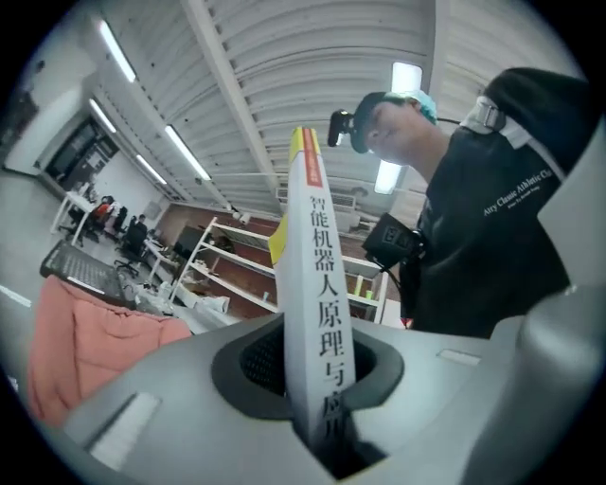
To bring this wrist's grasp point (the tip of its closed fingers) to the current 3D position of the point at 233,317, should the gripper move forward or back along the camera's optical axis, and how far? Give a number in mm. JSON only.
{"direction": "forward", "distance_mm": 1774}

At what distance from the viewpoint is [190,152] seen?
72.11 inches

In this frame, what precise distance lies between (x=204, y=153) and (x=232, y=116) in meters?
1.302

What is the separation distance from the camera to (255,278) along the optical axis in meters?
2.537

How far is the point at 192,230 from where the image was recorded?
9.479ft

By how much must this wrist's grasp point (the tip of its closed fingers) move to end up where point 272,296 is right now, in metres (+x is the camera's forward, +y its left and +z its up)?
(2.217, 0.526, -0.857)

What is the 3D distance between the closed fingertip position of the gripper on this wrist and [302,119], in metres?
1.958

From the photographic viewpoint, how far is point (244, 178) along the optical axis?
8.777ft

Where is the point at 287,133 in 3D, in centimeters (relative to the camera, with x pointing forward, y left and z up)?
(159.1, 19.8, 142.2)

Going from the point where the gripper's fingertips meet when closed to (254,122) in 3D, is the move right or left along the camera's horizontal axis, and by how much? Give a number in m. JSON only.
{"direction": "left", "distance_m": 0.643}

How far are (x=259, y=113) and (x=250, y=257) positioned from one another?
7.941ft

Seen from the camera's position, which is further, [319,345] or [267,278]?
[267,278]

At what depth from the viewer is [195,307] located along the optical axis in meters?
2.439

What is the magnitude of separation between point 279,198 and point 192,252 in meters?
2.218

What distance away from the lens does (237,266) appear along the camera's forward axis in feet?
8.902

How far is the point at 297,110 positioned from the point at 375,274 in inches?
89.28

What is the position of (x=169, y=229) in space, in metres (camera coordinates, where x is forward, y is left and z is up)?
(3.868, 4.592, 0.443)

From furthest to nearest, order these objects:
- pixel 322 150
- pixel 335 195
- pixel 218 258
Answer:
pixel 218 258 > pixel 335 195 > pixel 322 150

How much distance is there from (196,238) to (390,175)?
142.99 inches

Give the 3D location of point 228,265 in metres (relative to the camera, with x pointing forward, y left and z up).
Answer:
(2.764, 1.534, -0.481)

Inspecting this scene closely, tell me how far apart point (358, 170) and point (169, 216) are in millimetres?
6270

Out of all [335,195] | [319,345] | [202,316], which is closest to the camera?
[319,345]

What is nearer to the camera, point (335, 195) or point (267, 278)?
point (335, 195)

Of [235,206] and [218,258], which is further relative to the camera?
[235,206]

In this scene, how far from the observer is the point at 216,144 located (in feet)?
6.657

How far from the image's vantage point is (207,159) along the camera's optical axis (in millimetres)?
2448

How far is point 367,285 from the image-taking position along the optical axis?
209.3 cm
